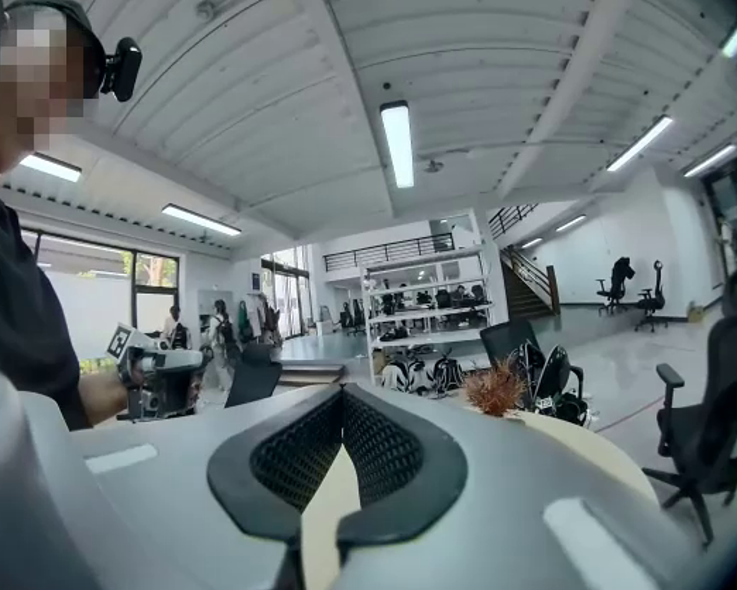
Along the camera's viewing axis, point (532, 349) is 1.28 m out.
In camera coordinates, point (225, 106) has a depth of 1.08 m.
As the crow flies, point (429, 155) to point (332, 141) is 1.12 m.
By my estimate, point (261, 93) is 1.09 m from the camera.
From the viewpoint of this photo, point (332, 141) is 1.83 m away.
Measured from the camera, point (373, 287) is 3.43 m away.
Point (383, 301) sits 3.72 m from the camera.
